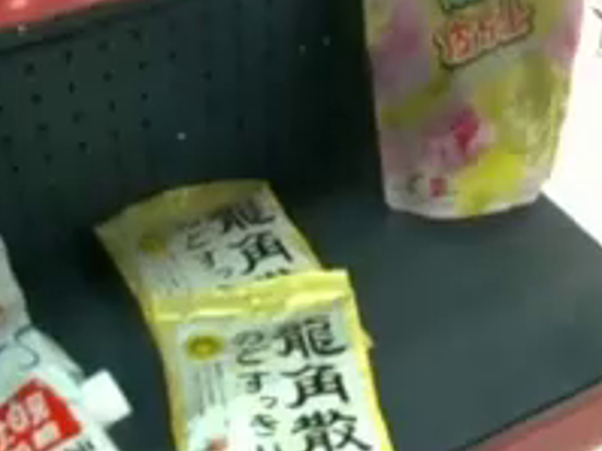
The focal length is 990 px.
Q: Of pixel <213, 446> and pixel <216, 289>, which lies nearer to the camera?
A: pixel <213, 446>
Q: Camera-wise, pixel <210, 349> or pixel <255, 89>, which is closer?
A: pixel <210, 349>
Q: Tell me the distance between the camera and pixel <137, 382>. In cm, please. A rough figure will do. Number only.
A: 62
Q: Is the gap between the camera and pixel <131, 101> smaller than 100 centimetres?
A: Yes.
